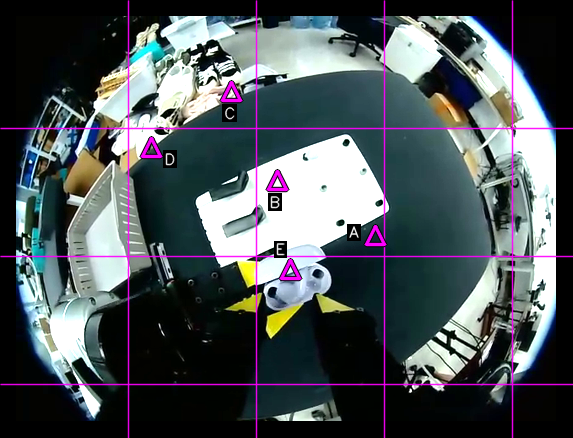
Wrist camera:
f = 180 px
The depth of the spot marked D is 532 mm.
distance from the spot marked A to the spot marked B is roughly 190 mm
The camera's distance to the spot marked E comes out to 103 mm.
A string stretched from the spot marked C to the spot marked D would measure 415 mm.
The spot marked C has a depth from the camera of 472 mm.
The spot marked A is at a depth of 281 mm.
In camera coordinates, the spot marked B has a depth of 277 mm.
